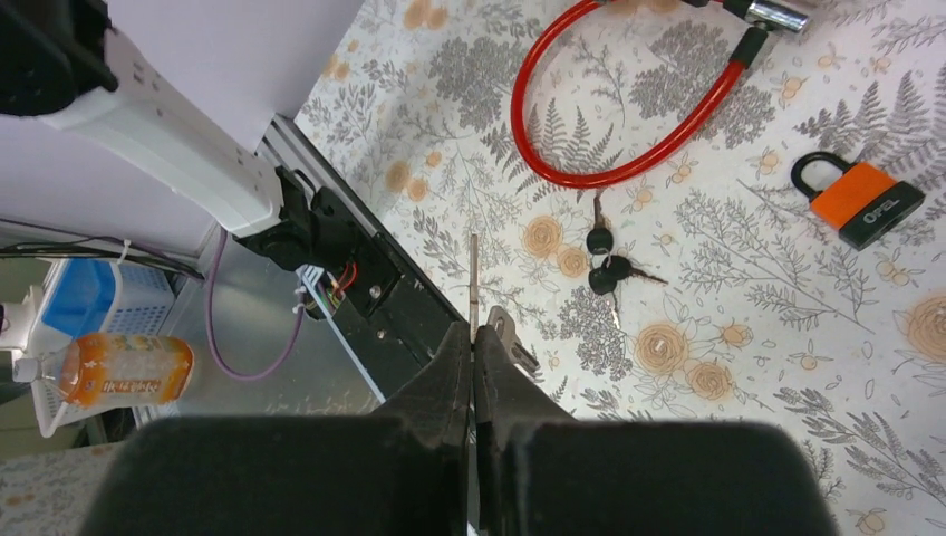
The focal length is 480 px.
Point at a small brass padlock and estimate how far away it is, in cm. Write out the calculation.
Position in the image: (865, 203)
Edges: (816, 151), (893, 226)
Size in the image = sqrt((893 - 816)**2 + (226 - 151)**2) = 107 px
Actual size ~ 7.1 cm
Distance = focal length * actual size / size in the image = 480 * 7.1 / 107 = 31.9 cm
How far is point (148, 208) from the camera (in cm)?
73.5
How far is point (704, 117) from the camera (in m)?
0.38
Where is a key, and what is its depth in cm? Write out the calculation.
Position in the image: (599, 240)
Edges: (600, 202), (600, 254)
Size in the image = 254 - 202 = 52 px
Actual size ~ 4.8 cm
Distance = focal length * actual size / size in the image = 480 * 4.8 / 52 = 44.3 cm
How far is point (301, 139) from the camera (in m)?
0.71
